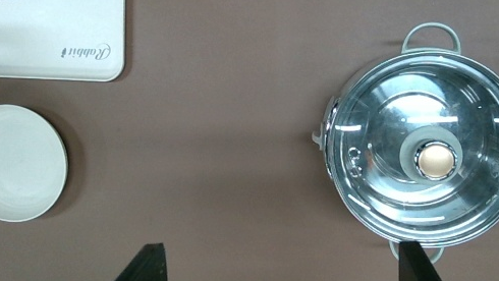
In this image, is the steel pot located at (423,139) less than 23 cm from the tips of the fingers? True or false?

false

